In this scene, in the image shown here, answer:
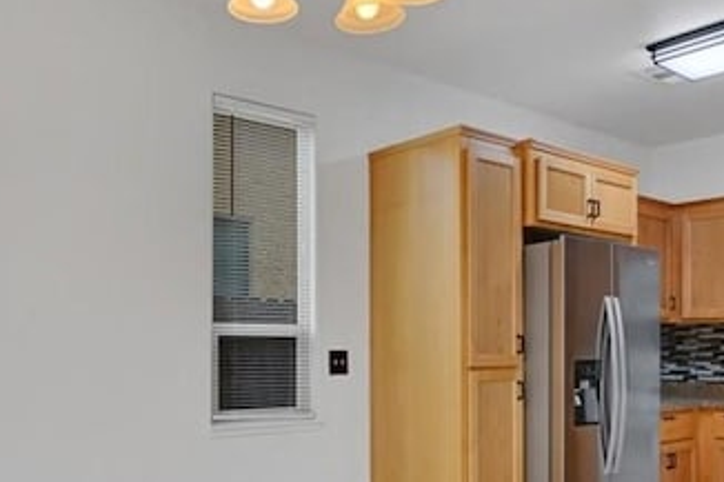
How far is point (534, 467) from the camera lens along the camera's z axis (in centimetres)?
353

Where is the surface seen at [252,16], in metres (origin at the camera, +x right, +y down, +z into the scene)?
(-0.30, -0.59, 2.08)

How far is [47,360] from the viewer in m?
2.64

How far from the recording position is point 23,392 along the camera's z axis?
2562 millimetres

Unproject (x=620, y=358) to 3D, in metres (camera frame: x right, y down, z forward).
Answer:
(1.23, 0.58, 3.73)

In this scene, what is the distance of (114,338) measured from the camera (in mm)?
2823

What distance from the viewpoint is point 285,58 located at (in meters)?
3.56

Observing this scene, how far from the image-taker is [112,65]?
2972mm

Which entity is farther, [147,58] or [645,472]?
[645,472]

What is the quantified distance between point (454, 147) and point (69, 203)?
1.67m

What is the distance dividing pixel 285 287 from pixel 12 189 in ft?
4.35

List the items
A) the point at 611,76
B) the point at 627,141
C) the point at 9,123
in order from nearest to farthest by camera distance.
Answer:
the point at 9,123
the point at 611,76
the point at 627,141

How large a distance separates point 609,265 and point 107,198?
2341 mm

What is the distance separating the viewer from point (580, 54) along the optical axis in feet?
13.0

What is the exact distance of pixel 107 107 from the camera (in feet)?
9.63

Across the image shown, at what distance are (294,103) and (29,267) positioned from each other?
1.47m

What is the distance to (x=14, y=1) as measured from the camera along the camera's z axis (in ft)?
9.03

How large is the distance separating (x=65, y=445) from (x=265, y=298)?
1145 mm

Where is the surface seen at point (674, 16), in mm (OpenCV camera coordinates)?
(1323, -944, 3529)

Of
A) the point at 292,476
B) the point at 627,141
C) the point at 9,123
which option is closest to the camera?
the point at 9,123

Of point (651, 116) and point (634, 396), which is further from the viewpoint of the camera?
point (651, 116)

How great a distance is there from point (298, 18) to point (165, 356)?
160 cm

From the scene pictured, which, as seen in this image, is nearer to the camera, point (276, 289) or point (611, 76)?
point (276, 289)
